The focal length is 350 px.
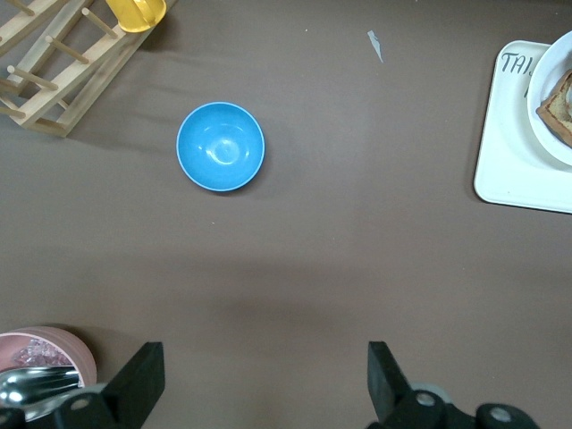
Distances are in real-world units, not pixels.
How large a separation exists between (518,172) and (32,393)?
89.3 cm

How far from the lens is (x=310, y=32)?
1.853 feet

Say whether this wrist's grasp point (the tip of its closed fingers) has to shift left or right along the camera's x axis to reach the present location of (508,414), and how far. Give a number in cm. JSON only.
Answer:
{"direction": "right", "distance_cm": 6.9}

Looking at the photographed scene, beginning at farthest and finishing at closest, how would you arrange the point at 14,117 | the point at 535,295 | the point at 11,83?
the point at 535,295 > the point at 11,83 > the point at 14,117

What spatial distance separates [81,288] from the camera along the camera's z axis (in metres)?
0.60

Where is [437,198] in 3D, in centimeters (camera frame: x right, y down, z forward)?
(25.4, -3.4, 59.2)

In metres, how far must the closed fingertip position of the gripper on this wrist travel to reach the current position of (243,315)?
0.46

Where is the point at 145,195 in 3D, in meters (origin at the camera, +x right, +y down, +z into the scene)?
(-0.245, -0.039, 0.587)

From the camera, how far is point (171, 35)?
563mm

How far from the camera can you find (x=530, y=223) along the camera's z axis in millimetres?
596

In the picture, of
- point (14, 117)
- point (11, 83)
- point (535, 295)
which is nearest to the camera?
point (14, 117)

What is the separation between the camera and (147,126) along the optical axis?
0.58 metres

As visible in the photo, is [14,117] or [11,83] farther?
[11,83]

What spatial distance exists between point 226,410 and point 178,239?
0.32 meters

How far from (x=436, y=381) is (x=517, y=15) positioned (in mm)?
640

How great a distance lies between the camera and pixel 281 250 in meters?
0.60

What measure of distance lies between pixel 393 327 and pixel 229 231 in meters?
0.33

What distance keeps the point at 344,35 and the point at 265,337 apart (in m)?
0.53

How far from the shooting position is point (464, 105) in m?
0.58

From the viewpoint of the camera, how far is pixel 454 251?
0.60 m

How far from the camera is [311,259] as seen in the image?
1.965 feet

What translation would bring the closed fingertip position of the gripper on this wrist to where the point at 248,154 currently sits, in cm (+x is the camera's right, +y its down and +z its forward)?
(-5.7, -16.7, 40.1)

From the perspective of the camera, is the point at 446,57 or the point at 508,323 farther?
the point at 508,323

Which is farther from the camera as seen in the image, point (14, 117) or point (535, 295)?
point (535, 295)

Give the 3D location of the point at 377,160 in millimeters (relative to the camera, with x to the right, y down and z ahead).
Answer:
(150, -98, 585)

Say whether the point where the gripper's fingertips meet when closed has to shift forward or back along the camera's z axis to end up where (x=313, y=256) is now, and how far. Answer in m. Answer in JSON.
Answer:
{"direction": "forward", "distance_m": 0.434}

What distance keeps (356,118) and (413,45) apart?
0.498 ft
